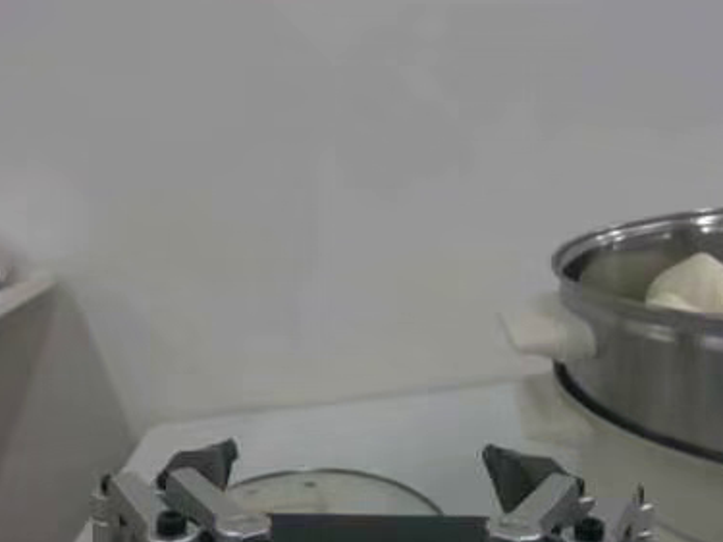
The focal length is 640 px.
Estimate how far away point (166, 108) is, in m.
0.691
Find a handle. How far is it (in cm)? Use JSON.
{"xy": [548, 332], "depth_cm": 36.2}
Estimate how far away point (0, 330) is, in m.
0.769
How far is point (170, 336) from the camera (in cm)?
76.5
